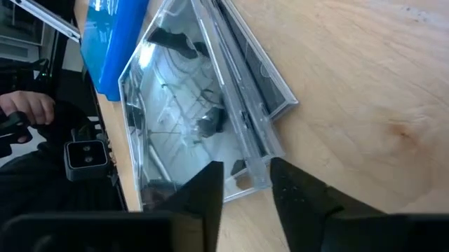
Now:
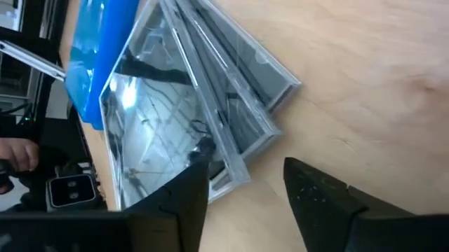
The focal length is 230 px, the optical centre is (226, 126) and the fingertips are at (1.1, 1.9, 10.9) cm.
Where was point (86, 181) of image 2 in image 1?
[99, 147]
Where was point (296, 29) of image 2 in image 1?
[301, 48]
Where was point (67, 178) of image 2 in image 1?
[83, 143]
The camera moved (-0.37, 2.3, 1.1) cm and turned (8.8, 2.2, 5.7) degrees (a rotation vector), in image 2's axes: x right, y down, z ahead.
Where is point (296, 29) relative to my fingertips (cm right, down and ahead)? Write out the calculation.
In image 1: (301, 48)
Lens distortion: small
Corrected for the turn = (301, 48) rotated by (-8.8, -2.2, -5.7) degrees = (283, 80)
Shift in y = 80 - 29 = 51 px
Pixels from centre = 80 - 126 = -46 px
Depth = (focal length * move down - pixels from centre * move ahead) / shift = (230 * 2.3 - (-46) * 1.1) / 51 = (529 - (-50.6)) / 51 = 579.6 / 51 = 11.4 cm
Right of the camera = (x - centre x) * depth / focal length = (296 - 226) * 11.4 / 230 = 3.5 cm
Down from the camera = (y - centre y) * depth / focal length = (29 - 126) * 11.4 / 230 = -4.8 cm
Offset = (right, down, depth) - fingertips = (3.5, -4.8, 11.4) - (1.1, 1.9, 10.9) = (2.4, -6.7, 0.5) cm
Between the fingers? no
